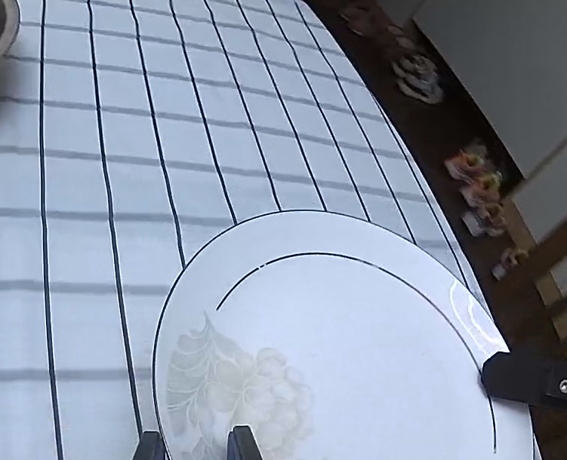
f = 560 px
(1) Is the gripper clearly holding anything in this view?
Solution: No, the gripper's tips are seen over the plate, but it isn't clearly holding anything.
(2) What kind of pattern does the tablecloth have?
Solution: It has a checked pattern of crossing dark and grey lines.
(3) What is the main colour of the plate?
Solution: The plate is mainly white.
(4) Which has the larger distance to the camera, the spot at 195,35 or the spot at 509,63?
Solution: spot at 509,63
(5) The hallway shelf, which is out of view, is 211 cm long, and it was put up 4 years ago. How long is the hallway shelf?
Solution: The hallway shelf is 211 cm long.
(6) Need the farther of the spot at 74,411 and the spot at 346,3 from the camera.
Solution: spot at 346,3
